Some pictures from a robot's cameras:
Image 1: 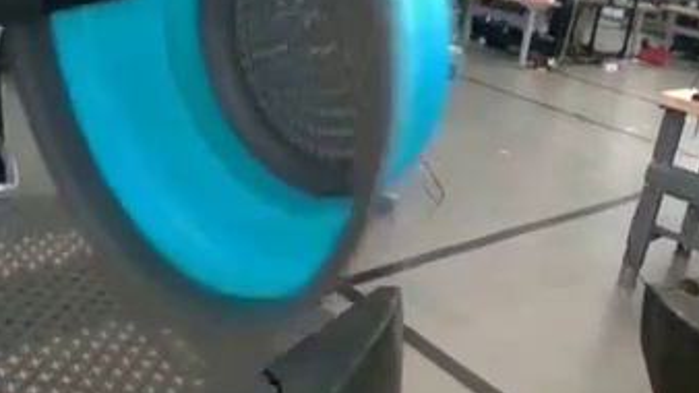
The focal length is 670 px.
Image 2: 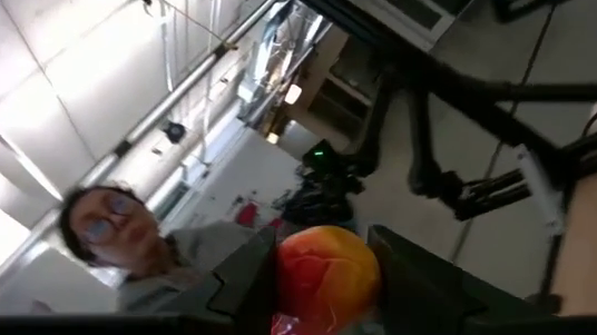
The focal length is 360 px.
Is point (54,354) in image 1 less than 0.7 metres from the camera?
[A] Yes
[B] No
[A] Yes
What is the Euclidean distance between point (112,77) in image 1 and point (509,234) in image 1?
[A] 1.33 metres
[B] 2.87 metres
[B] 2.87 metres
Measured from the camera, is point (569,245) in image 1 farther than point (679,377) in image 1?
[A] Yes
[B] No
[A] Yes
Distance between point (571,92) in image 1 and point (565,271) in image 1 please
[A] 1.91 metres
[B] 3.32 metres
[B] 3.32 metres
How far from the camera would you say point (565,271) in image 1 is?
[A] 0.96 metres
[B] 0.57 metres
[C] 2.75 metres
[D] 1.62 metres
[C] 2.75 metres
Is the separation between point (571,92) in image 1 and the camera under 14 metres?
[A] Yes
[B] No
[A] Yes
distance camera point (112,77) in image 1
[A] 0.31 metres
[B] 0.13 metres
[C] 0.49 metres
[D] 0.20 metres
[A] 0.31 metres
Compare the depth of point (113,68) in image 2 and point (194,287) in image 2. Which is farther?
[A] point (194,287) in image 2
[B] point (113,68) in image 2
[B] point (113,68) in image 2
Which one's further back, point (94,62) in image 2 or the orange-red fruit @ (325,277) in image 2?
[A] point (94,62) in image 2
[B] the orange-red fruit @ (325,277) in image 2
[A] point (94,62) in image 2
